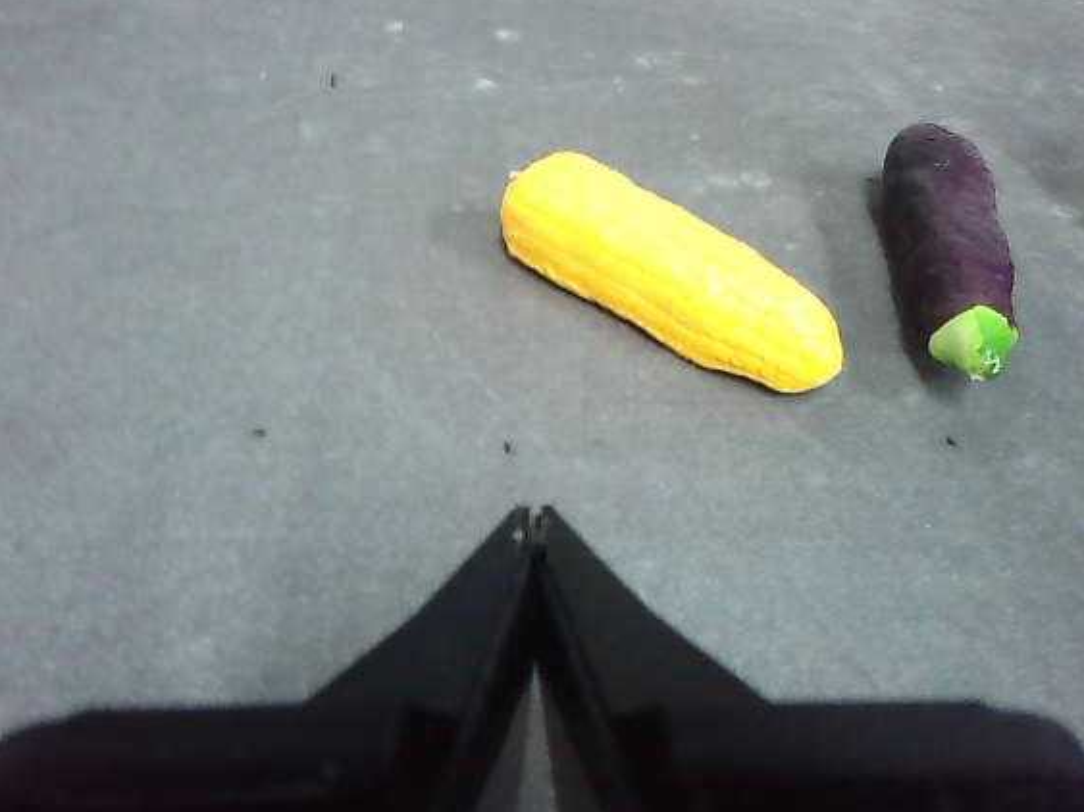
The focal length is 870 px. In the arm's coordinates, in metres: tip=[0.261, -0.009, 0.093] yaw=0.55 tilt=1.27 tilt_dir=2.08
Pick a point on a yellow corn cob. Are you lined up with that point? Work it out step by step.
Yellow corn cob: pixel (592, 231)
Spot straight below the gripper: (483, 801)
Gap right in the picture ≈ 0.028 m
Gap up in the picture ≈ 0.175 m
Picture right, in the arm's axes = (cos(yaw), sin(yaw)) = (cos(0.55), sin(0.55)) = (0.853, 0.523)
Picture up, in the arm's axes = (-sin(yaw), cos(yaw)) = (-0.523, 0.853)
Move = gap right * picture right + gap up * picture up = 0.028 * (0.853, 0.523) + 0.175 * (-0.523, 0.853) = (-0.068, 0.164) m
Goal = tip + move = (0.261, -0.009) + (-0.068, 0.164) = (0.193, 0.155) m
Distance to move = sqrt((-0.068)^2 + 0.164^2) = 0.178 m
Lined up (within 0.02 m)? 0.178 >= 0.02, so no
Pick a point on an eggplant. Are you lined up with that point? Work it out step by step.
Eggplant: pixel (944, 237)
Spot straight below the gripper: (483, 801)
Gap right in the picture ≈ 0.164 m
Gap up in the picture ≈ 0.200 m
Picture right, in the arm's axes = (cos(yaw), sin(yaw)) = (cos(0.55), sin(0.55)) = (0.853, 0.523)
Picture up, in the arm's axes = (-sin(yaw), cos(yaw)) = (-0.523, 0.853)
Move = gap right * picture right + gap up * picture up = 0.164 * (0.853, 0.523) + 0.200 * (-0.523, 0.853) = (0.035, 0.256) m
Goal = tip + move = (0.261, -0.009) + (0.035, 0.256) = (0.296, 0.247) m
Distance to move = sqrt(0.035^2 + 0.256^2) = 0.258 m
Lined up (within 0.02 m)? 0.258 >= 0.02, so no
